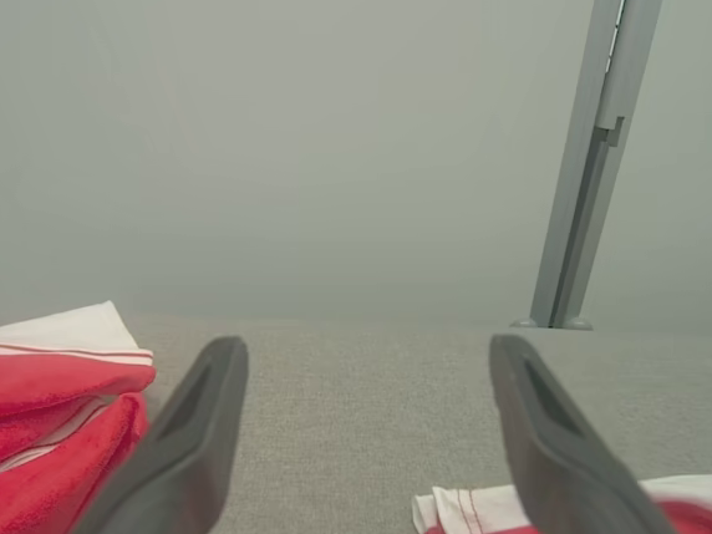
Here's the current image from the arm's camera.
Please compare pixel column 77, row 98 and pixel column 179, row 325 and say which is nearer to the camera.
Pixel column 179, row 325.
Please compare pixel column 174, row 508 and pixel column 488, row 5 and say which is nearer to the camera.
Pixel column 174, row 508.
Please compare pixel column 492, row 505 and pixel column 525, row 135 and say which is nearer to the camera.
Pixel column 492, row 505.
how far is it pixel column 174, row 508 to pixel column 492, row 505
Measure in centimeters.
21.1 cm.
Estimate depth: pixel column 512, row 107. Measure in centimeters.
68.3 cm.
